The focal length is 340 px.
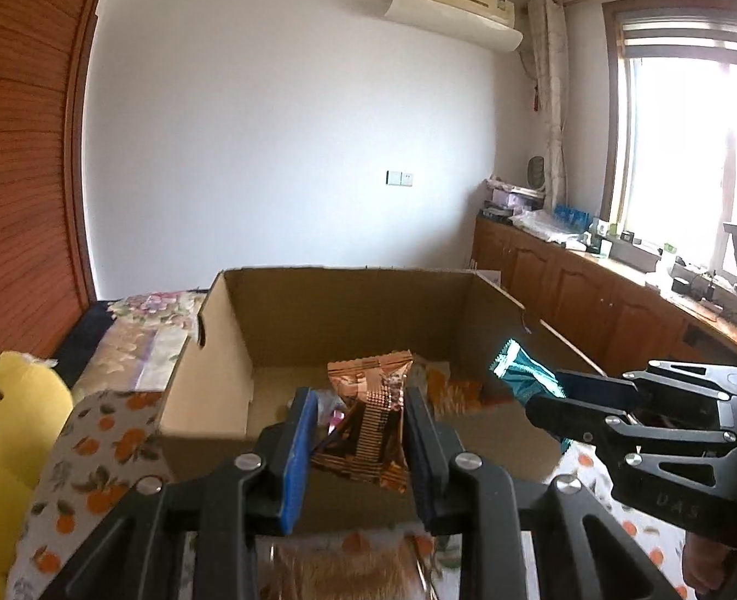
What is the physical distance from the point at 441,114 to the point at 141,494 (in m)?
2.241

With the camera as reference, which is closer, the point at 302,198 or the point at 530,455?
the point at 530,455

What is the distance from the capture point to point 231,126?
158.1 centimetres

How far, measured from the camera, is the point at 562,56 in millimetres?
1440

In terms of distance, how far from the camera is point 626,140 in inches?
53.46

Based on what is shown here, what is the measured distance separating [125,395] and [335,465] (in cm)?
33.3

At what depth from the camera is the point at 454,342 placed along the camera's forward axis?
0.438m

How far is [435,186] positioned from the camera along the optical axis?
2.045 metres

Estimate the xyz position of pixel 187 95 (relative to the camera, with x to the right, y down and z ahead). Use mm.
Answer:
(-995, -1151, 1422)

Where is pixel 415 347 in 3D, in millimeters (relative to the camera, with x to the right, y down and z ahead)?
(61, 61, 428)

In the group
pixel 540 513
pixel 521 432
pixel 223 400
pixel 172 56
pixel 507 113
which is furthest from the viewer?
pixel 507 113

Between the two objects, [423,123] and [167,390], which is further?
[423,123]

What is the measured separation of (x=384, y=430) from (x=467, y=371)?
325mm

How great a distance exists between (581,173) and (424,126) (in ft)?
3.379

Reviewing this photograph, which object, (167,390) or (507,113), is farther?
(507,113)

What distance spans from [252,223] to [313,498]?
1877 millimetres

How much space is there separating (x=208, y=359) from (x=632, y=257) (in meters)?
1.917

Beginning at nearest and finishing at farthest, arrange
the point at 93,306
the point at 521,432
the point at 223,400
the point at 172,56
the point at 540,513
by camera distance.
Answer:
the point at 540,513
the point at 521,432
the point at 223,400
the point at 93,306
the point at 172,56

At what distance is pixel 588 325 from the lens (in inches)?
53.23

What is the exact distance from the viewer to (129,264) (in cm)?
169.5

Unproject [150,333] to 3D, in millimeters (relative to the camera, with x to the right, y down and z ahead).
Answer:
(-632, 92, 823)

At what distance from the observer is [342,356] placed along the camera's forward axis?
409 millimetres

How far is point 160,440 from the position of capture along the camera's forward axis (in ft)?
0.434
